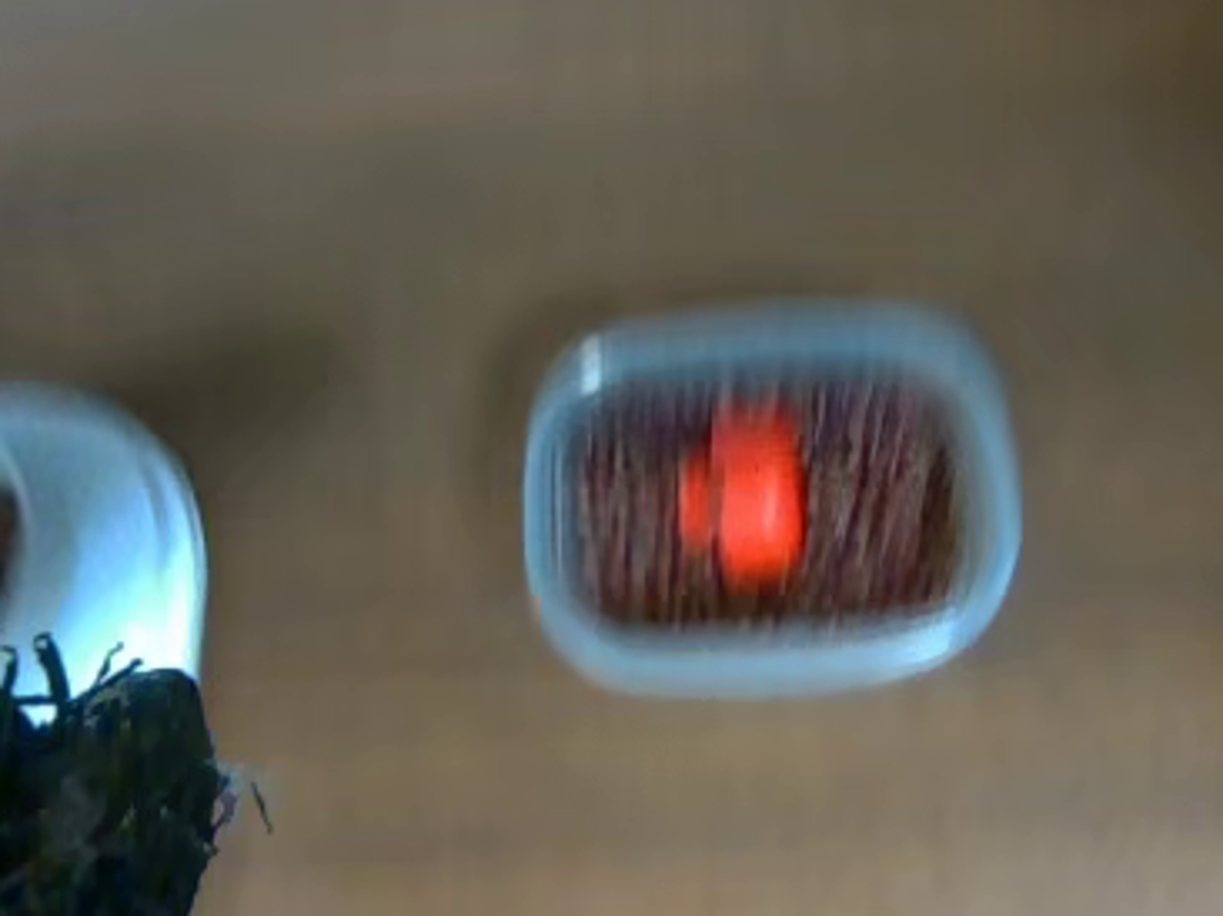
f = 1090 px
From the lens, the bowl at (766, 342) is about 39 cm away.
The scene depth at the orange scoop is 37 cm.
The bowl at (766, 342) has a width of 17 cm.
